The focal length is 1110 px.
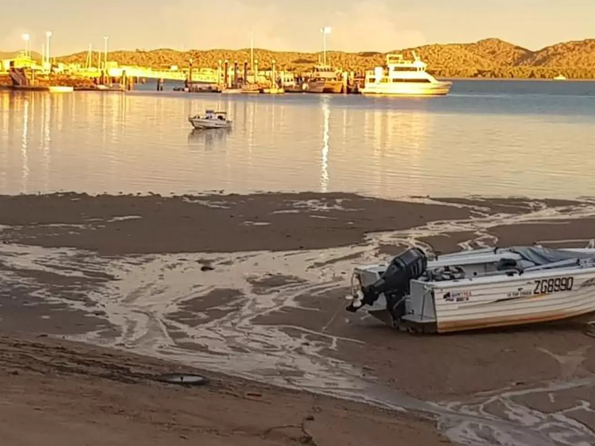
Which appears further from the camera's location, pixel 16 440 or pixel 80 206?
pixel 80 206

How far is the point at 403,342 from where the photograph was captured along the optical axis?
56.1 ft

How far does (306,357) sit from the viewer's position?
16.0m

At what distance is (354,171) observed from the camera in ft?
150

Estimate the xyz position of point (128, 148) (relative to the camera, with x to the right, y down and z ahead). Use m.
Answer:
(-8.70, -3.86, 57.38)

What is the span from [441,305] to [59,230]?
13383 mm

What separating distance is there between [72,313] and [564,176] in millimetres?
29119

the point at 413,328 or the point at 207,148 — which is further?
the point at 207,148

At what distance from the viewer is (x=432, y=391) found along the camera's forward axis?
14.6 m

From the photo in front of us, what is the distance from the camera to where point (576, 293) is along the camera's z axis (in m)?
17.8

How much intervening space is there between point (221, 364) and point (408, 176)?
95.8ft

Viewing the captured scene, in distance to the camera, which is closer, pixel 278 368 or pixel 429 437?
pixel 429 437

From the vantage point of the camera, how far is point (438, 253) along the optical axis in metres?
21.6

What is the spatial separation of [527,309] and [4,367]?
836cm

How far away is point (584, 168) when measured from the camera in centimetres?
4712

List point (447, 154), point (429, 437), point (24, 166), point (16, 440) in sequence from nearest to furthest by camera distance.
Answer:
1. point (16, 440)
2. point (429, 437)
3. point (24, 166)
4. point (447, 154)

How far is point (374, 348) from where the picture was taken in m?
16.7

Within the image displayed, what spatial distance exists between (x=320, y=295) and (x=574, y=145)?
44.1m

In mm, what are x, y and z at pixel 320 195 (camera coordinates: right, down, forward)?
(762, -892, 36286)

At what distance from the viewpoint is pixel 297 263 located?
78.1 feet

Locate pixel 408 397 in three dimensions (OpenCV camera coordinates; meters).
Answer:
(1.38, 2.16, 14.24)

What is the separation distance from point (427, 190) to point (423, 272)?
67.2 feet

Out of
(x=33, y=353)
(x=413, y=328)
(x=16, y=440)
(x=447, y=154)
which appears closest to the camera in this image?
(x=16, y=440)
